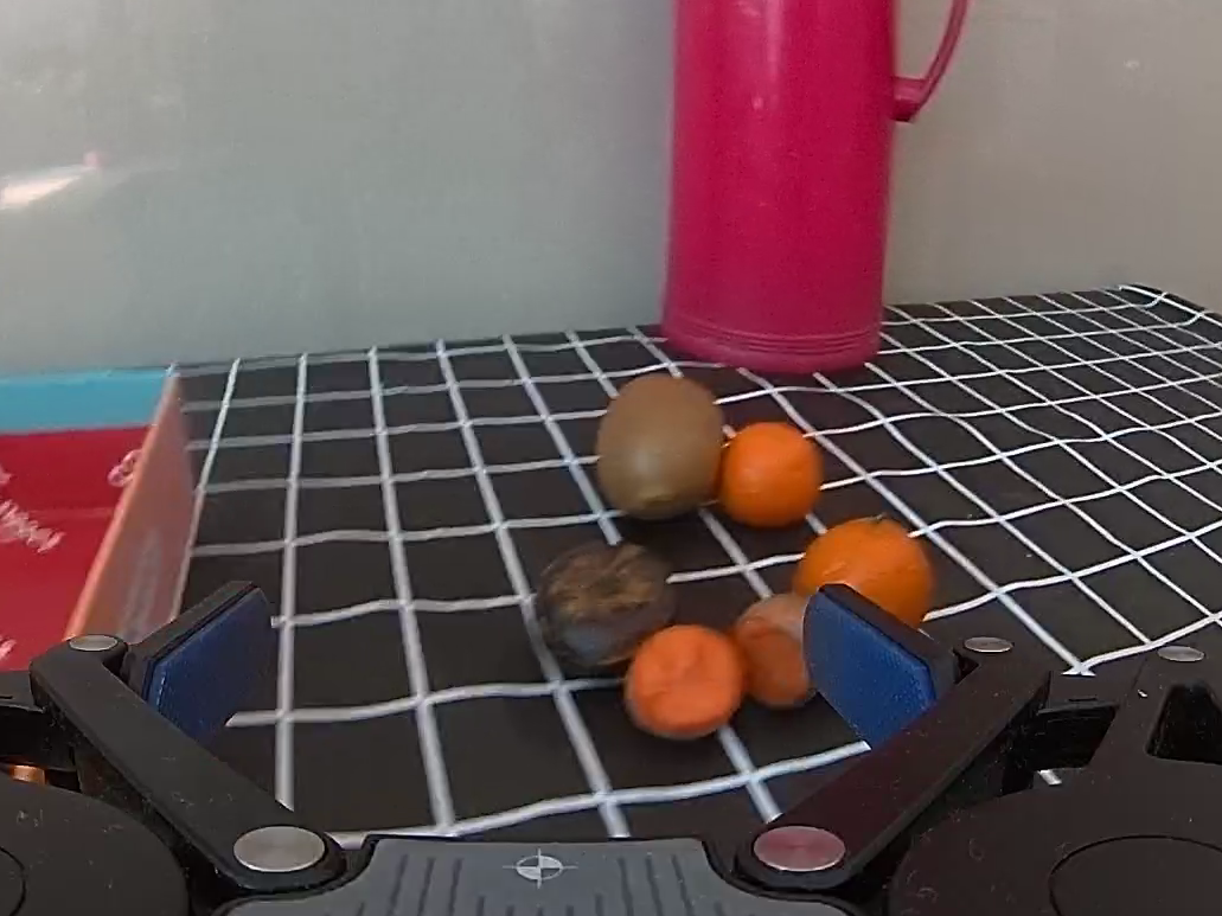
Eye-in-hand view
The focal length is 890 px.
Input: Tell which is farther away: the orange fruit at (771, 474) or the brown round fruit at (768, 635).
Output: orange fruit
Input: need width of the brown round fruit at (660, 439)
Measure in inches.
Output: 1.8
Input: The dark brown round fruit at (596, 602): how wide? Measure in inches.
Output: 1.5
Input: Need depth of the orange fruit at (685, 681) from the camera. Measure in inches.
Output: 8.4
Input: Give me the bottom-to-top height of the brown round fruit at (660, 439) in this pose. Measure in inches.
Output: 1.7
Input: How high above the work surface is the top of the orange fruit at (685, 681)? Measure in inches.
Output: 0.9
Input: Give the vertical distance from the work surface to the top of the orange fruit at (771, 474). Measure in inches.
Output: 1.3
